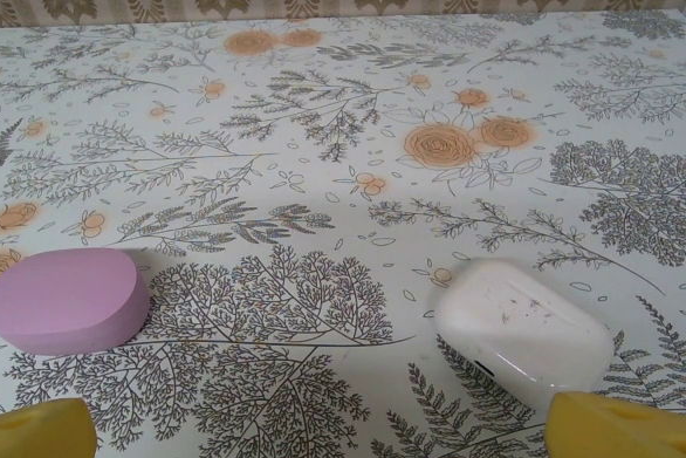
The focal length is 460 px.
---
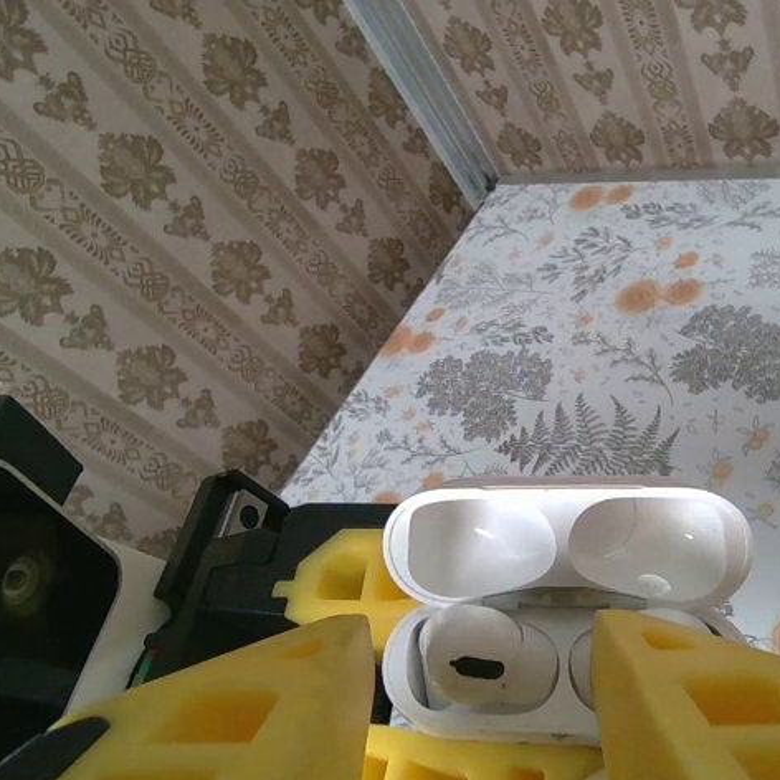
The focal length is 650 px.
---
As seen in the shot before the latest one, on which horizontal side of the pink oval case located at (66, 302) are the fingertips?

Right

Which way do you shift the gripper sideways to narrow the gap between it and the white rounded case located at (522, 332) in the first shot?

Right

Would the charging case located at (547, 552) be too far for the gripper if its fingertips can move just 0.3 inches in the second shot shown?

Yes

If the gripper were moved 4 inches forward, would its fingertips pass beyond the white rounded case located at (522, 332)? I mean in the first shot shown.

Yes

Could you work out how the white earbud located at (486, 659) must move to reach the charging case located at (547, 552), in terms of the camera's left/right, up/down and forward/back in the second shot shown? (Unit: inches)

Right 0.4 inches, then up 0.6 inches, then forward 0.1 inches

